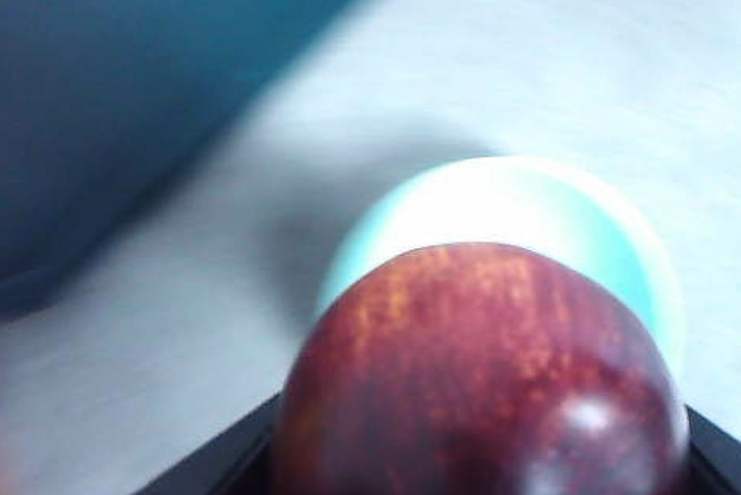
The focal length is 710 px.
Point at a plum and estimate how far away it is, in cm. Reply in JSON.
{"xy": [476, 429], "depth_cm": 8.2}
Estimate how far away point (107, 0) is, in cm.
27.2
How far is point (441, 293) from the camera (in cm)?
9.5
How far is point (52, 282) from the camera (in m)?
0.249
